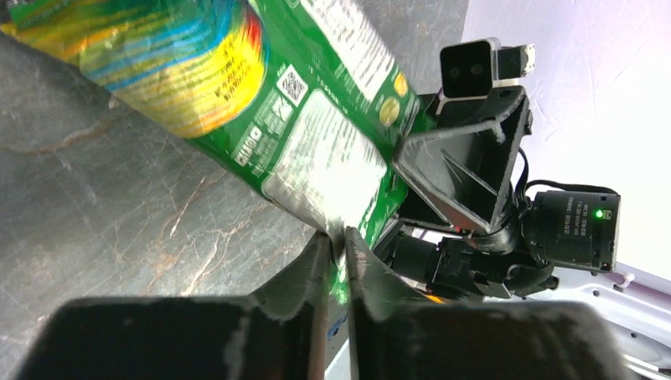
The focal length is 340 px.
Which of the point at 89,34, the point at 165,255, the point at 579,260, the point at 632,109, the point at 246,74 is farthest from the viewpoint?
the point at 632,109

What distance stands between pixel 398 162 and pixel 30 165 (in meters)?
0.13

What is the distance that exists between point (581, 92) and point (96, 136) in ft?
2.33

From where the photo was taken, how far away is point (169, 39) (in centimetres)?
9.9

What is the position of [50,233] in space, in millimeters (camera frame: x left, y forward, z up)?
(101, 118, -15)

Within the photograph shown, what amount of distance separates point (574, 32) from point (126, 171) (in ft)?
2.29

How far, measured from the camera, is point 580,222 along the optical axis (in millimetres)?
235

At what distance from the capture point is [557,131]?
62.6cm

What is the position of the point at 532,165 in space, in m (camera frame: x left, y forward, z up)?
(-0.373, 0.664, 0.049)

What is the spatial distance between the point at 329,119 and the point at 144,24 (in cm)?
7.3

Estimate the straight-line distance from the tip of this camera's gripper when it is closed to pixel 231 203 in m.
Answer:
0.08

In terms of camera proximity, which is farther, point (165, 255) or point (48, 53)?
point (165, 255)

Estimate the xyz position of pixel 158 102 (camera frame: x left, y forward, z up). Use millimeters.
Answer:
(56, 104, 27)

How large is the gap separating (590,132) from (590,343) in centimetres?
71.9

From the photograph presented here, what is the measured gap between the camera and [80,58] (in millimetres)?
94

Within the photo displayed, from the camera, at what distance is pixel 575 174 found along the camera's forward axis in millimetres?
633

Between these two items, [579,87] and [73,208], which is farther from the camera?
[579,87]

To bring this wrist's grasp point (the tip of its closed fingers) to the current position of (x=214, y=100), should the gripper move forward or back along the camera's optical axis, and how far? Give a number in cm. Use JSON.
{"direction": "back", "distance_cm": 3.9}

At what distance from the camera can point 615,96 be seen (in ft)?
1.88

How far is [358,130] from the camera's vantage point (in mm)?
162

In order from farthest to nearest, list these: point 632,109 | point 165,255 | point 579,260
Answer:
point 632,109, point 579,260, point 165,255

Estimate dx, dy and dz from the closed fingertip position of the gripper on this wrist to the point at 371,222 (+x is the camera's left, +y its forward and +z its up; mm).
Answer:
(-17, 20, 3)

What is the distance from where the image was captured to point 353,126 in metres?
0.16

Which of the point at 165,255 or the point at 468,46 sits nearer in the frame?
the point at 165,255

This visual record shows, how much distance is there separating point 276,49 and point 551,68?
0.64 meters

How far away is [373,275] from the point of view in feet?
0.30

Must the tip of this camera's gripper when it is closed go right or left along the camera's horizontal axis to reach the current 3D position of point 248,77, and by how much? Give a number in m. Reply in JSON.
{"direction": "left", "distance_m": 0.030}
